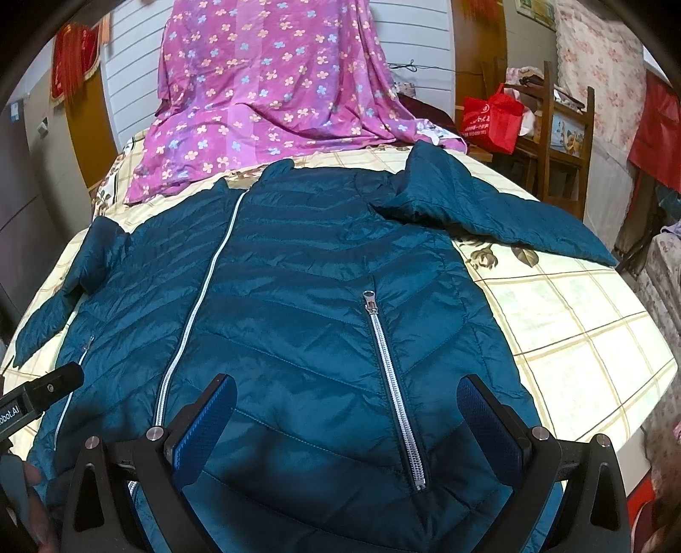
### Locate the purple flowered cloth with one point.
column 273, row 85

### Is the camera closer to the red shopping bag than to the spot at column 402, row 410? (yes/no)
no

